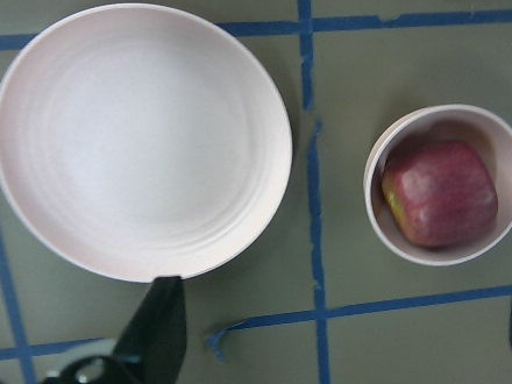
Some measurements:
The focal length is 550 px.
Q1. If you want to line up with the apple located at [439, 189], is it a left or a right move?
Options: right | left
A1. right

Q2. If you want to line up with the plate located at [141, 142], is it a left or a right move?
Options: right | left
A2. left

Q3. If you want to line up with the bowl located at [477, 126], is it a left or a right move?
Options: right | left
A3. right

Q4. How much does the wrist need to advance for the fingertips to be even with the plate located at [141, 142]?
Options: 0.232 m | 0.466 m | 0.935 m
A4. 0.232 m

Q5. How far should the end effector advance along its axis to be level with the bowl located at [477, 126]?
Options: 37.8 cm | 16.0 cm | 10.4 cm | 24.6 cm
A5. 24.6 cm

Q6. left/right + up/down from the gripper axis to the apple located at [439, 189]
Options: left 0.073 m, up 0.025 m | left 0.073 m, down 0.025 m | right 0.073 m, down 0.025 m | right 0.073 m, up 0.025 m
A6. right 0.073 m, down 0.025 m

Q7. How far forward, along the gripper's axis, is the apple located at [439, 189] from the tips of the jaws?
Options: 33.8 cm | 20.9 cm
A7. 20.9 cm

